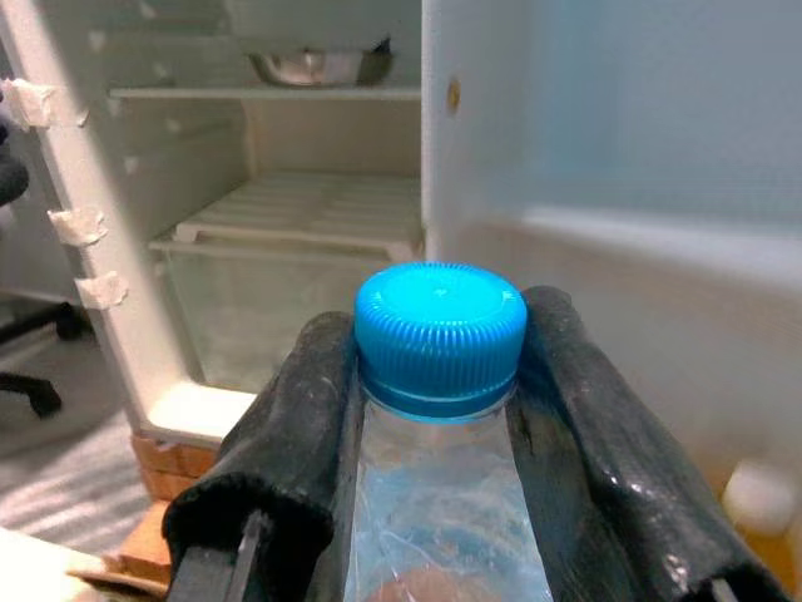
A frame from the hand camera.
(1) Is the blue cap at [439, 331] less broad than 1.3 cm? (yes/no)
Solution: No.
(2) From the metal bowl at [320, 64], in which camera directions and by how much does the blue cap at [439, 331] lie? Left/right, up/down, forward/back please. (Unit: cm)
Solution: Right by 7.6 cm, down by 22.1 cm, back by 39.4 cm.
